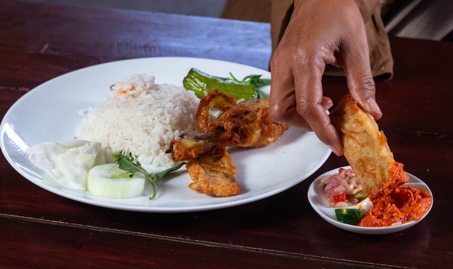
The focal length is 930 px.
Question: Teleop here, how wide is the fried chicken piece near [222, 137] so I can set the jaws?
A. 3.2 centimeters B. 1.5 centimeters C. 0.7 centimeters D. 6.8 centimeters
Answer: D

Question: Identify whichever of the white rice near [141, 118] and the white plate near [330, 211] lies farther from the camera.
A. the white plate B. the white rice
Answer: B

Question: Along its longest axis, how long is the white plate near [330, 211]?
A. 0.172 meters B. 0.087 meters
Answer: B

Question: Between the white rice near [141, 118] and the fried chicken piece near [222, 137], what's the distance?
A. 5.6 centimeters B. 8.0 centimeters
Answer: B

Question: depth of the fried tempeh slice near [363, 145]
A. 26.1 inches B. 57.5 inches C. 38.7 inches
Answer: A

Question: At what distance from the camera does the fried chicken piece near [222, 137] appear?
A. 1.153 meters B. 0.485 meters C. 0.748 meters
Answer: C

